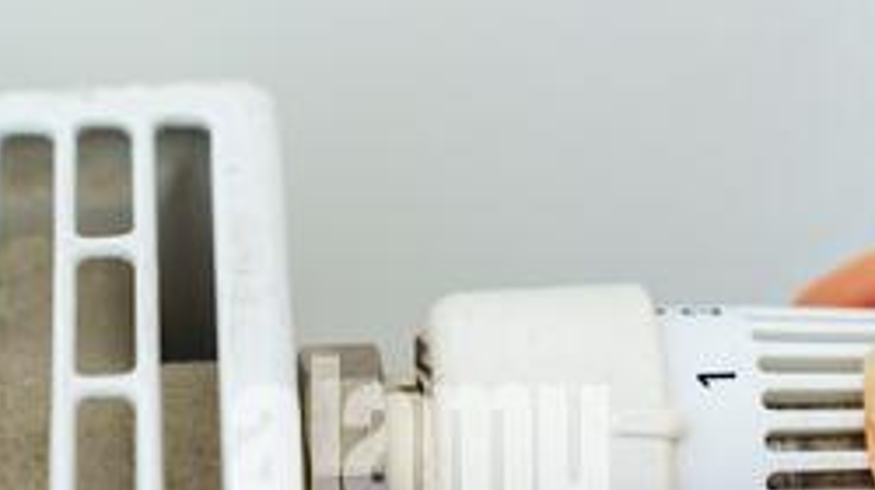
[request] Give the depth of the thermostatic radiator valve relative to the camera. (in centimetres) No need to be exact. Digits only.
[reply] 42
